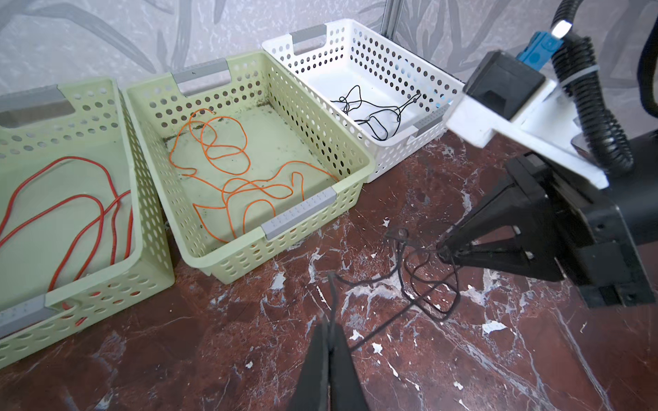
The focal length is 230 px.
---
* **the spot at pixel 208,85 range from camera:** 14.6 inches
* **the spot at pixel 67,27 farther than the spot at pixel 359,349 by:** 3.2 inches
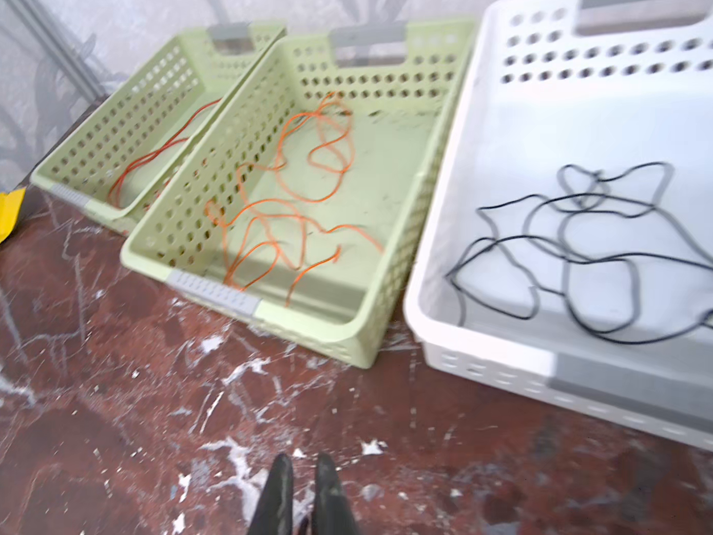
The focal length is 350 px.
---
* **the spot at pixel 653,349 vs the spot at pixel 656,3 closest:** The spot at pixel 653,349
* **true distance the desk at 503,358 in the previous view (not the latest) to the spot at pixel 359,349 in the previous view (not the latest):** 5.9 inches
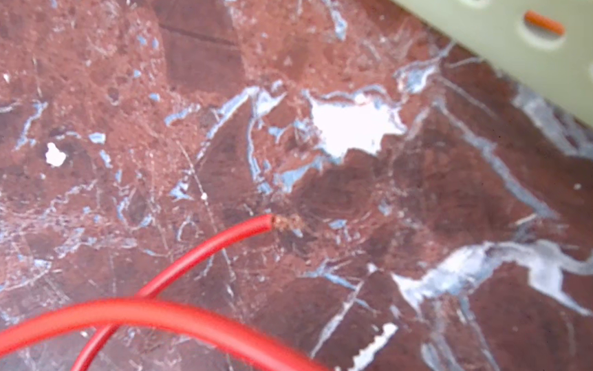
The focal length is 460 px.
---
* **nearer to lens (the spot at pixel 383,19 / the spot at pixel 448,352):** The spot at pixel 448,352
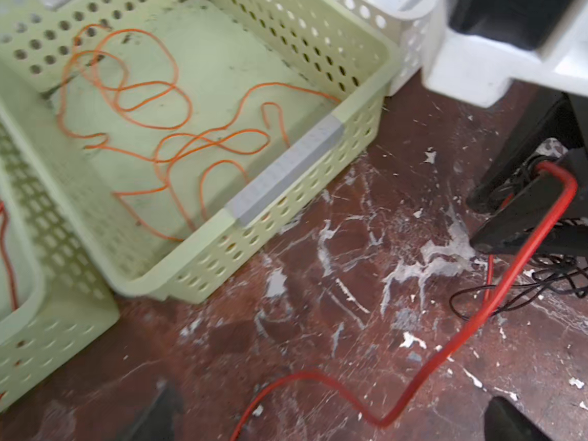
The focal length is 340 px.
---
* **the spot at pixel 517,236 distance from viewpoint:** 6.5 inches
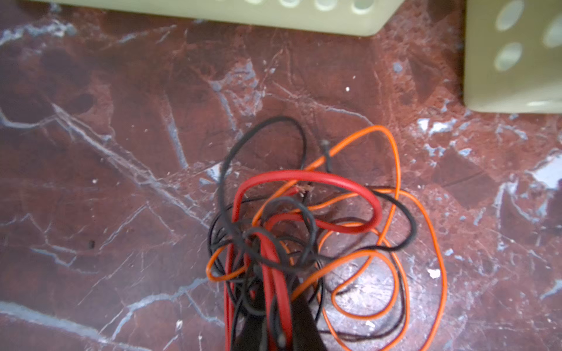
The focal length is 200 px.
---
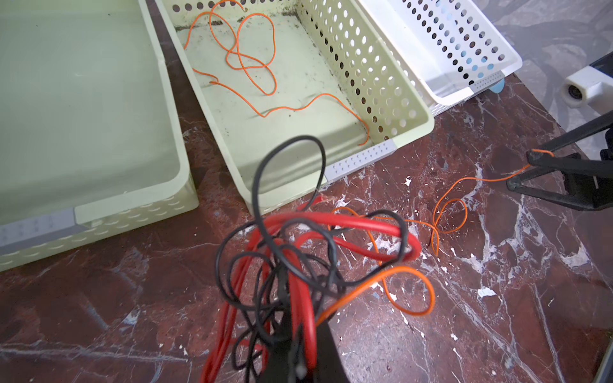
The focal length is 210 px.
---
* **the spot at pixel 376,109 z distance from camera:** 11.0 inches
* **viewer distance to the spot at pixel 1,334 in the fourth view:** 7.2 inches
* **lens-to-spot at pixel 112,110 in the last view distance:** 9.0 inches
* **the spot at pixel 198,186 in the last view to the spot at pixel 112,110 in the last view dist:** 4.7 inches
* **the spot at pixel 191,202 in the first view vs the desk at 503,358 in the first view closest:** The desk at 503,358 in the first view
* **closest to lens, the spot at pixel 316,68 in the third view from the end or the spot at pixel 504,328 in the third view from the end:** The spot at pixel 504,328 in the third view from the end
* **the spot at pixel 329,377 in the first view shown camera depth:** 2.8 inches
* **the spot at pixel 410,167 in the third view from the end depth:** 10.8 inches
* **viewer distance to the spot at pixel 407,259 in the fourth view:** 9.7 inches
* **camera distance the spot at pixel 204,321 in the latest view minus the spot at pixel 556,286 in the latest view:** -4.1 inches
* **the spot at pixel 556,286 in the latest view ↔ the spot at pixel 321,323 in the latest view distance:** 16.4 inches
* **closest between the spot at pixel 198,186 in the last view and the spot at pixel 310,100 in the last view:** The spot at pixel 198,186 in the last view
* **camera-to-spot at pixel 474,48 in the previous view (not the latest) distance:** 3.6 inches
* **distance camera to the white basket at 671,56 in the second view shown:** 12.5 inches
